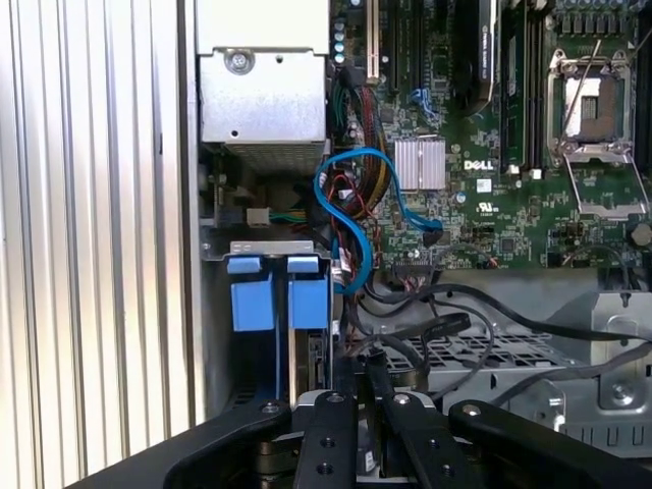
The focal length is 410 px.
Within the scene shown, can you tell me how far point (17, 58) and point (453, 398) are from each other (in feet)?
1.48

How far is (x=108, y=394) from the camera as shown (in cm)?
36.2

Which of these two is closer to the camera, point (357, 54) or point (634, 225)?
point (357, 54)

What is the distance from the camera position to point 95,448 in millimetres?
363

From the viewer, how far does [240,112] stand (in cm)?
20.1

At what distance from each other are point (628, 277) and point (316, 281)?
0.32 m

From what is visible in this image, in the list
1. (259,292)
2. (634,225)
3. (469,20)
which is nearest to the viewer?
(259,292)

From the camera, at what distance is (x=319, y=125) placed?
8.01 inches

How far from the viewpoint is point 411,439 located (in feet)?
0.29

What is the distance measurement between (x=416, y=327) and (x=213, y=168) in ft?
0.76

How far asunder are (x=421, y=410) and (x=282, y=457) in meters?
0.04

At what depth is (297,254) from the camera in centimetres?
21.6

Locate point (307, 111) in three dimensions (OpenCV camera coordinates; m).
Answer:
(-0.009, -0.070, 0.203)

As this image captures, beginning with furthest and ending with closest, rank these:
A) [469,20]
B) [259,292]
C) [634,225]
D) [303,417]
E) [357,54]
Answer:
[634,225] > [357,54] > [469,20] > [259,292] > [303,417]

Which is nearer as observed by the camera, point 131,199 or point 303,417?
point 303,417

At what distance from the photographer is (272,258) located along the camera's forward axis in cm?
22.2

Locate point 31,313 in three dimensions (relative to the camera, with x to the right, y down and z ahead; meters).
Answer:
(-0.262, 0.056, 0.355)

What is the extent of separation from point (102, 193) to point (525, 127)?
366mm

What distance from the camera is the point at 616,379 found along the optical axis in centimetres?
28.9

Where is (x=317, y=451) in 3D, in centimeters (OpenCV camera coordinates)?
(-0.2, 4.3, 8.6)

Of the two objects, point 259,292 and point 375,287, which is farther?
point 375,287

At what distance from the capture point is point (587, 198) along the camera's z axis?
0.36m

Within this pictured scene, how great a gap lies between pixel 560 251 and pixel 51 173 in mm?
460
